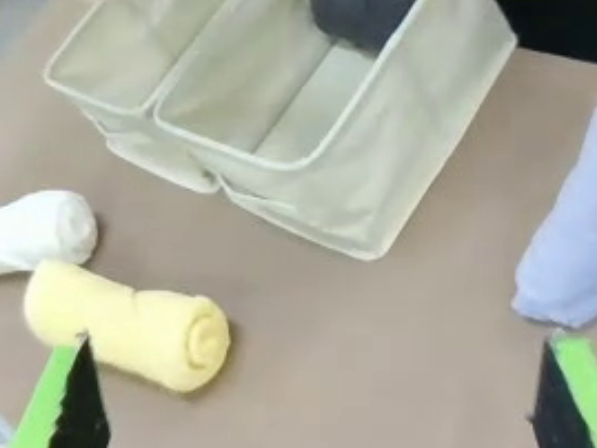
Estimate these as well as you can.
In camera coordinates, the white rolled towel at (12, 233) has a depth of 87 cm.
The estimated depth of the dark grey rolled towel at (362, 1) from the camera is 79 cm.
The camera's distance to the yellow rolled towel at (125, 329) comes out to 72 cm.
From the camera's viewpoint, the farther of the spot at pixel (276, 67) and the spot at pixel (282, 402) is the spot at pixel (276, 67).
The spot at pixel (223, 54) is more remote from the camera than the spot at pixel (331, 384) by 12 cm.
